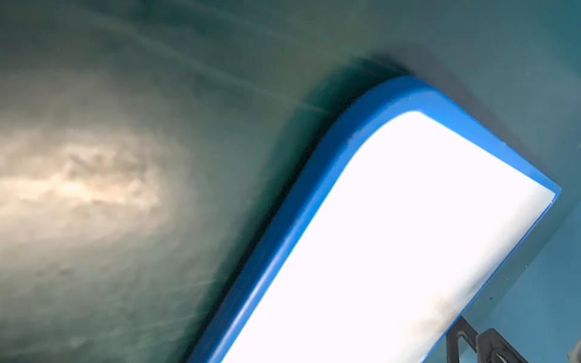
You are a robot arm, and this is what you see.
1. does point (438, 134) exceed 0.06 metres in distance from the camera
yes
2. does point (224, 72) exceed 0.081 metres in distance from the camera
no
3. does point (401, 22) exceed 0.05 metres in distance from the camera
yes
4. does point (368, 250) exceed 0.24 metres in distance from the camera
no
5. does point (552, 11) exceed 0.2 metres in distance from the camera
no
